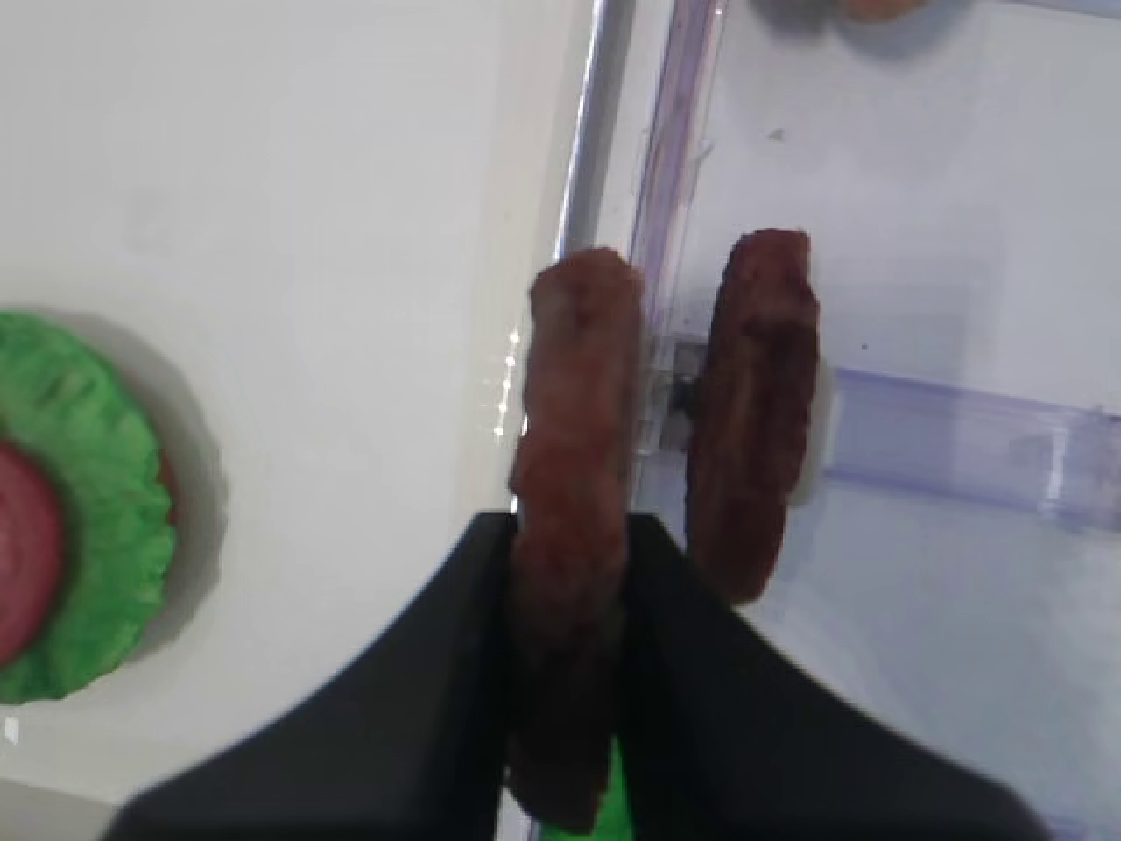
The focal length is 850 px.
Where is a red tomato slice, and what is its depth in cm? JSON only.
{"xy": [28, 507], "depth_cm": 24.6}
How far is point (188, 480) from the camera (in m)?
0.273
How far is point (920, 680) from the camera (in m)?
0.262
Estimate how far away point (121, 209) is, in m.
0.267
